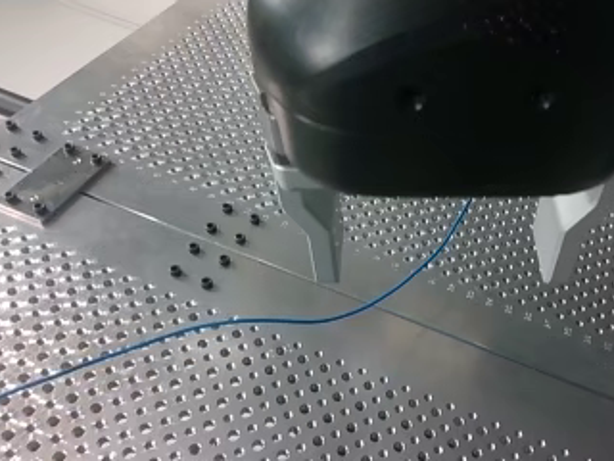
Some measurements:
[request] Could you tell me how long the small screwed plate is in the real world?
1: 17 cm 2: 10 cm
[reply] 2
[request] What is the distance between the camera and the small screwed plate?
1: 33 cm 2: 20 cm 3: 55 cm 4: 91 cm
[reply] 3
